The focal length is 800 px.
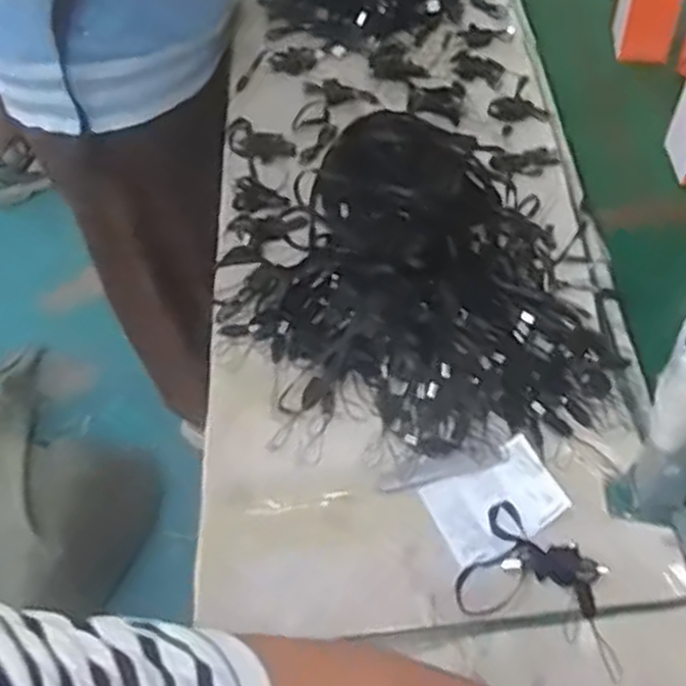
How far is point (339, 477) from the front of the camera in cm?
60.2

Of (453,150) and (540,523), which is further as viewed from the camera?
(453,150)

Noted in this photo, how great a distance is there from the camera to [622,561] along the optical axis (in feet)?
1.772

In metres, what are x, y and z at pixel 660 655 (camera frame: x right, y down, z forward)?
(0.201, 0.198, 0.500)

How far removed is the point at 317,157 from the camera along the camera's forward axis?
0.799 m

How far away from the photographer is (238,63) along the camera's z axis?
0.906 meters

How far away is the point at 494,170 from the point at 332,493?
1.162 ft

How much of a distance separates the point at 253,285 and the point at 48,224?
1141 millimetres

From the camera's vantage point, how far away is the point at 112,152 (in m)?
0.886

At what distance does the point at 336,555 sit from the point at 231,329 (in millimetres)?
211

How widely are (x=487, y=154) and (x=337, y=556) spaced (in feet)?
1.364

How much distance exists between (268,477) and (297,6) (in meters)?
0.594

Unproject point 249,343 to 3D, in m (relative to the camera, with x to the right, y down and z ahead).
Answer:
(-0.076, -0.001, 0.674)

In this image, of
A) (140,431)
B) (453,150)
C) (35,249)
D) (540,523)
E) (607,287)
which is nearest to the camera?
(540,523)

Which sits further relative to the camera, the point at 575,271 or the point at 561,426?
the point at 575,271

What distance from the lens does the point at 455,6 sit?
3.023 feet

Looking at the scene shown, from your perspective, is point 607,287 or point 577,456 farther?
point 607,287

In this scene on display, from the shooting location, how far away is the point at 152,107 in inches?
34.56

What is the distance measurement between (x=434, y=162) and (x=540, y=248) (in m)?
0.141

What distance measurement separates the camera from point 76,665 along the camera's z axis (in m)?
0.286

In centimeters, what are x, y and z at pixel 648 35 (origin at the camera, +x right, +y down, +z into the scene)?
(33.5, -33.8, 83.8)

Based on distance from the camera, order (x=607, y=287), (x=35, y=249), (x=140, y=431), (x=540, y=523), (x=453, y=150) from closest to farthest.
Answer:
1. (x=540, y=523)
2. (x=607, y=287)
3. (x=453, y=150)
4. (x=140, y=431)
5. (x=35, y=249)

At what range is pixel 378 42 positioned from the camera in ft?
2.962
